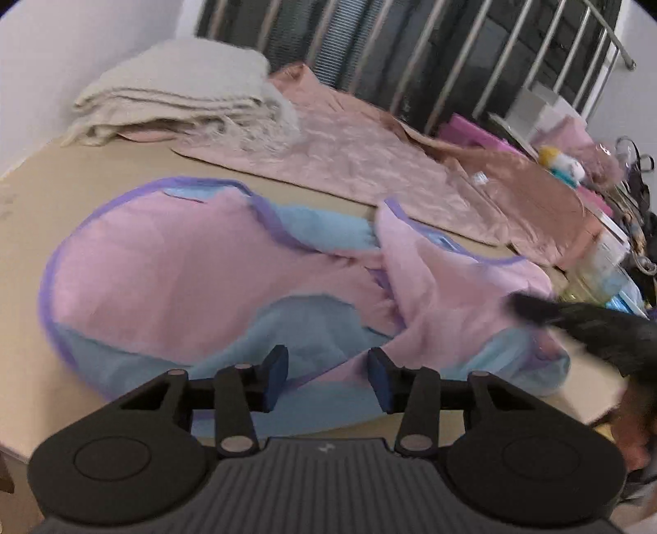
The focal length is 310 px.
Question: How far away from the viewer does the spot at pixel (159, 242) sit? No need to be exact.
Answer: approximately 21 cm

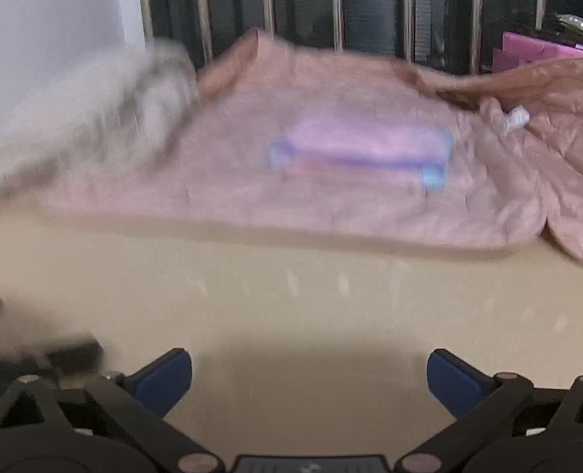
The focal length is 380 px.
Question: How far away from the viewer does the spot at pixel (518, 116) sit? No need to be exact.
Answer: approximately 34 cm

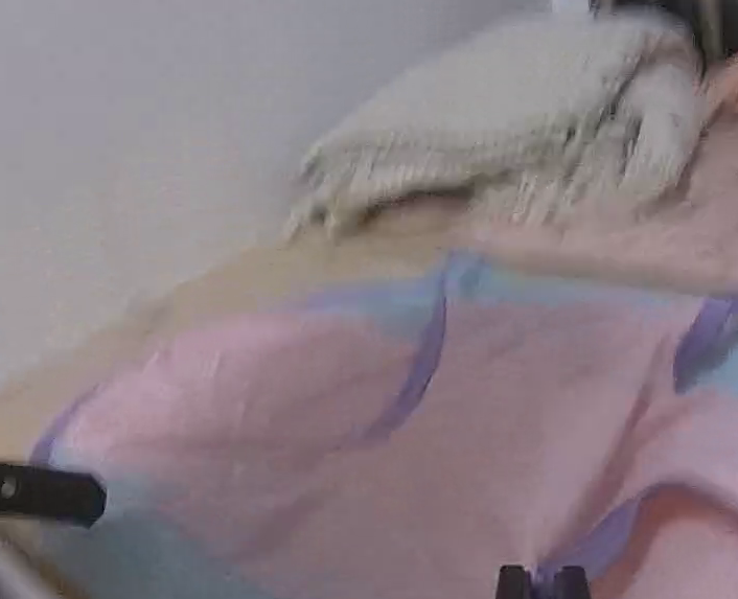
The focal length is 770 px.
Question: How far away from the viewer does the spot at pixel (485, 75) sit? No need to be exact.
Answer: approximately 63 cm

